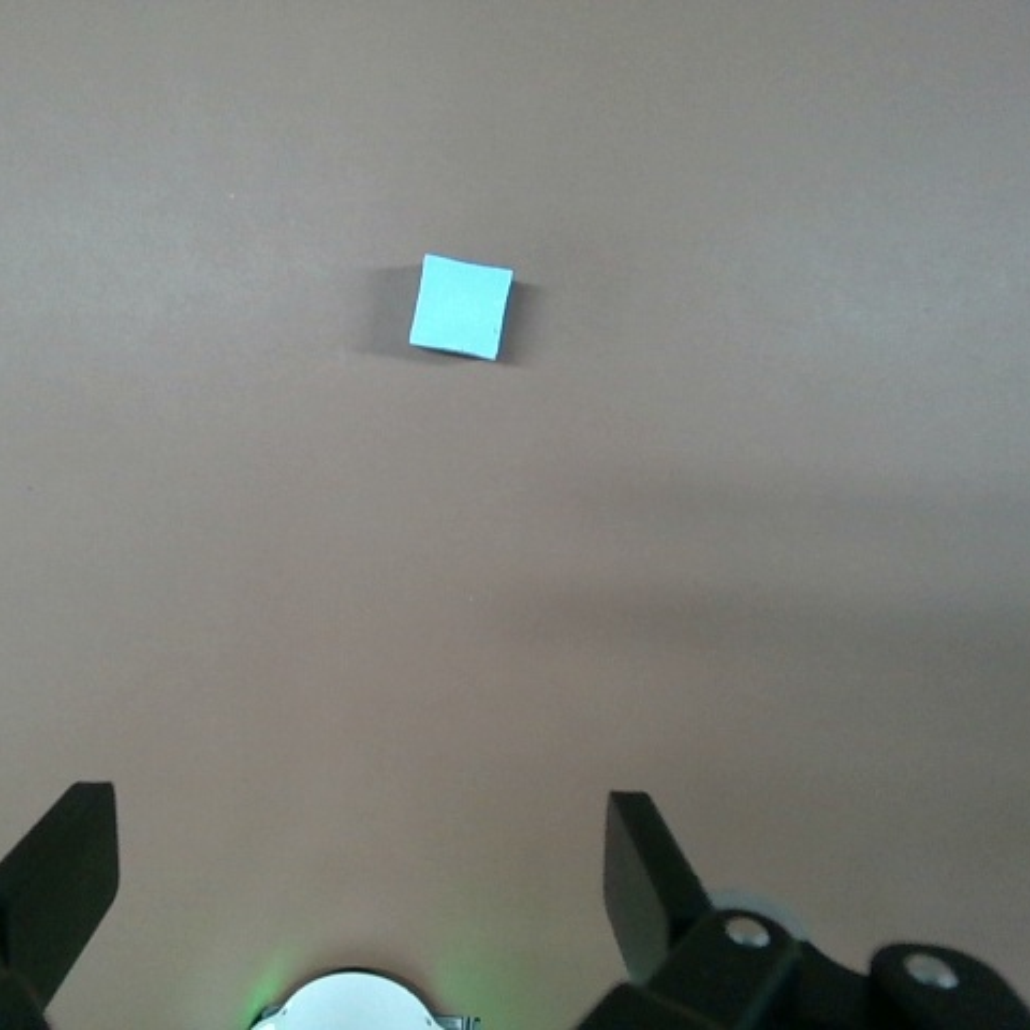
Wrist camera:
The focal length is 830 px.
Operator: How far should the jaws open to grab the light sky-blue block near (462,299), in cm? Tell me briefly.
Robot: The breadth of the light sky-blue block near (462,299) is about 6cm.
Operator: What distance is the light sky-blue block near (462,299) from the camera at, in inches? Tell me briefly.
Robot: The distance from the camera to the light sky-blue block near (462,299) is 22in.
